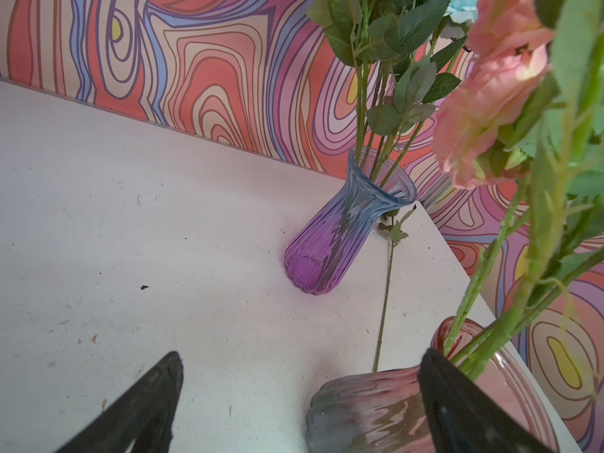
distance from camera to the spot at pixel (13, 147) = 361 millimetres
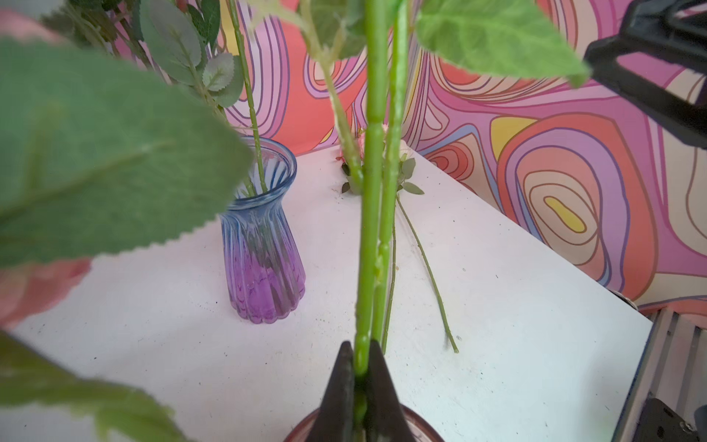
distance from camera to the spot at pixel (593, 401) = 334 millimetres
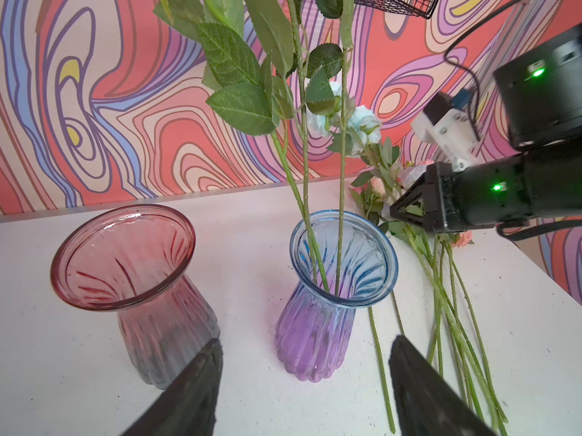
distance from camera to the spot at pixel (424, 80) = 600 millimetres
